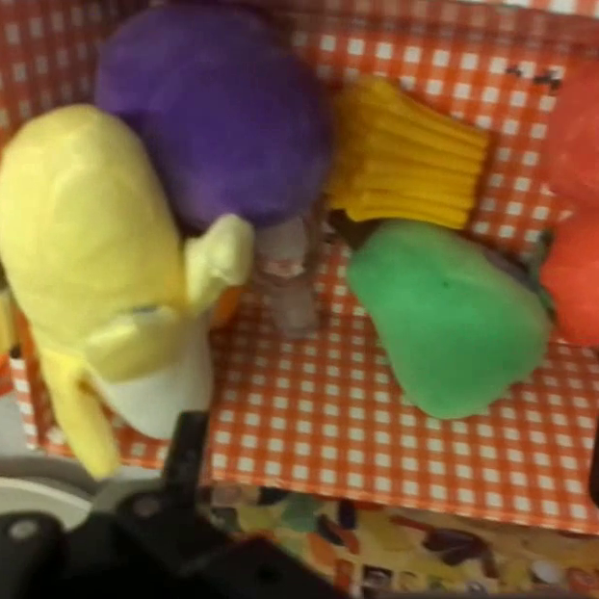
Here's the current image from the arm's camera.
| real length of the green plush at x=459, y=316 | 7.8 cm |
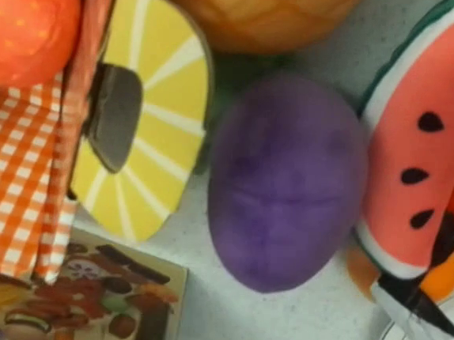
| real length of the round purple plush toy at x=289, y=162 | 8.1 cm |
